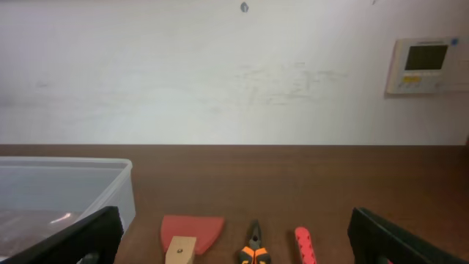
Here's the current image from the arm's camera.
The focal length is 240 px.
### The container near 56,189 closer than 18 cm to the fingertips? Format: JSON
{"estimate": false}

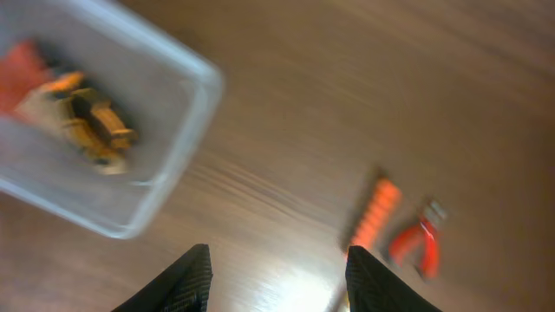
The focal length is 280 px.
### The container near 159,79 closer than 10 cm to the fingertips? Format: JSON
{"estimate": false}

